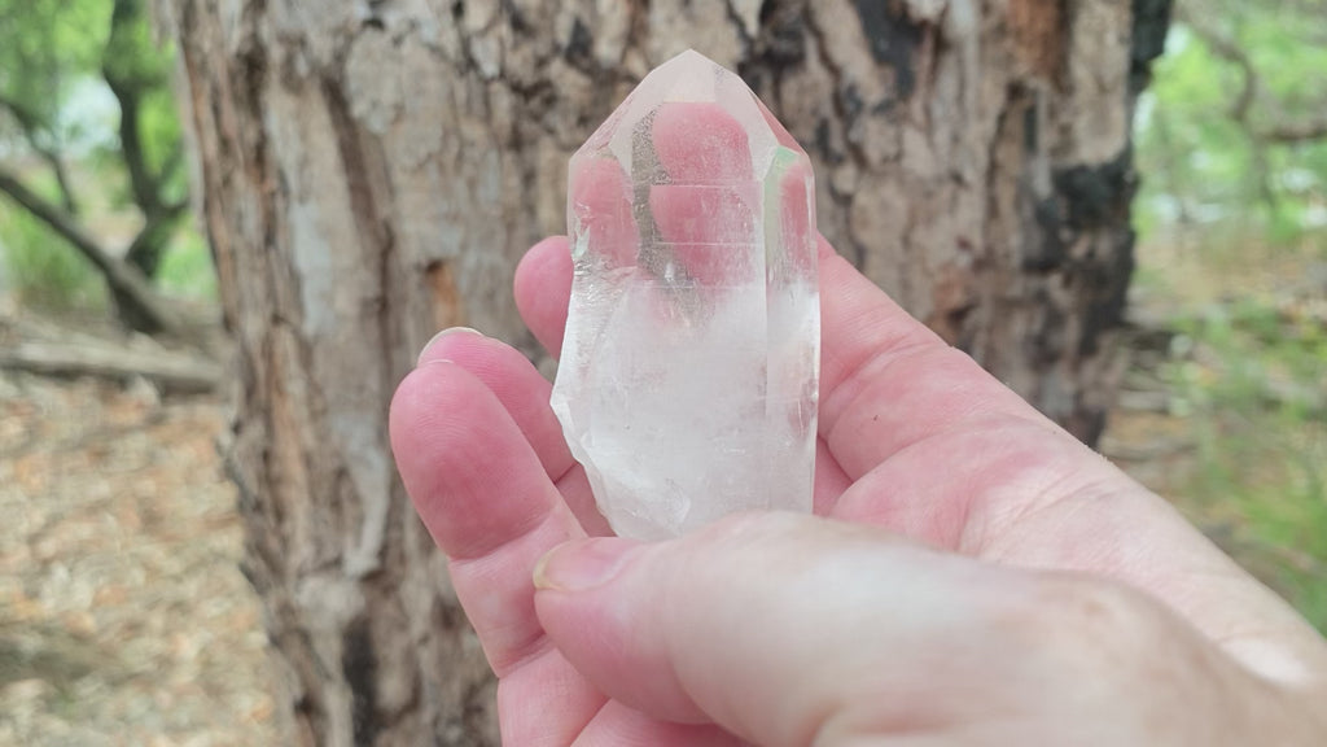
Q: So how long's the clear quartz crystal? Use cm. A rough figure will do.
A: 7 centimeters
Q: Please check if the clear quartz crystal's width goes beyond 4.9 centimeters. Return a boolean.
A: False
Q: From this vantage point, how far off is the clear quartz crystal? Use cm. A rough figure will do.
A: 21 centimeters
